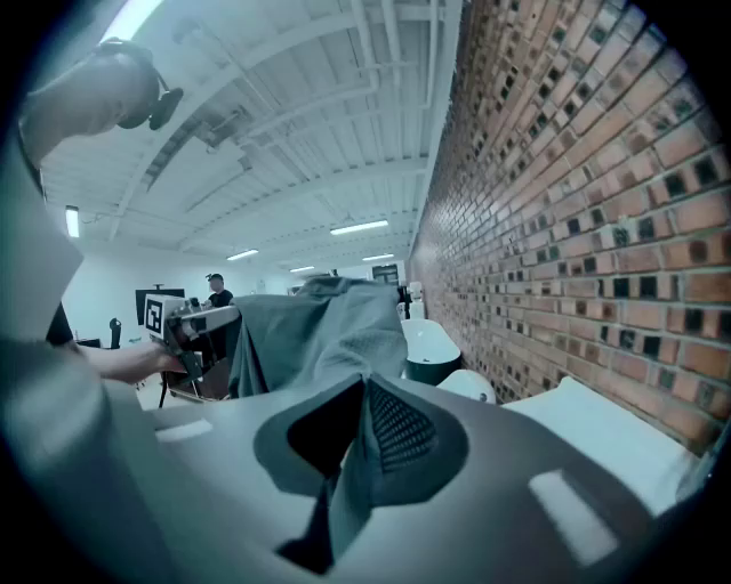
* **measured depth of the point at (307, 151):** 167.7 cm
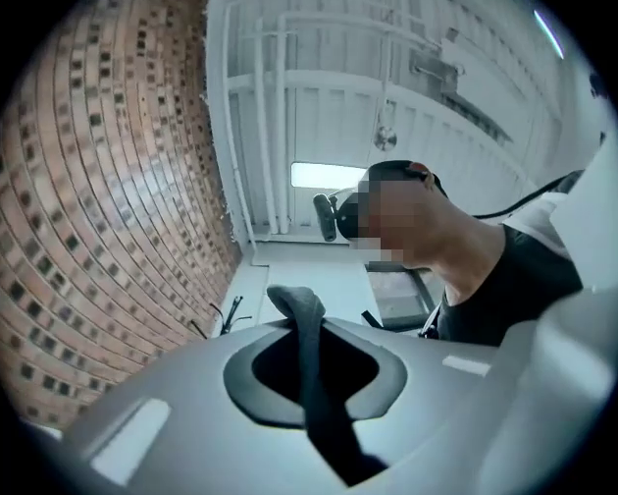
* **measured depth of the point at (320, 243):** 192.5 cm
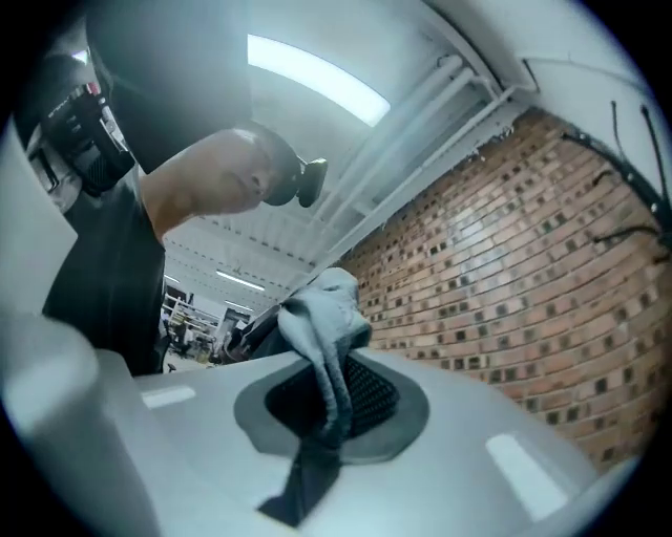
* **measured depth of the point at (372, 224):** 152.6 cm
